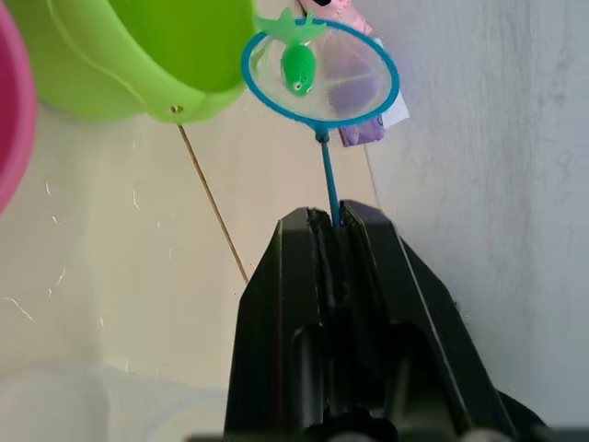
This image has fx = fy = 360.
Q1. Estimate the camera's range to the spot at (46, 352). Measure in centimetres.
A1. The depth is 18.1 cm.

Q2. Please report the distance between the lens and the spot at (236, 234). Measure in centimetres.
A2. 30.7 cm or so.

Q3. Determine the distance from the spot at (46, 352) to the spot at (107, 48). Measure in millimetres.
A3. The distance is about 152 mm.

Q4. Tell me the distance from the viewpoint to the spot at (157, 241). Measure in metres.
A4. It's about 0.241 m away.

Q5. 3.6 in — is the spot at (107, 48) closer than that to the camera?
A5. no

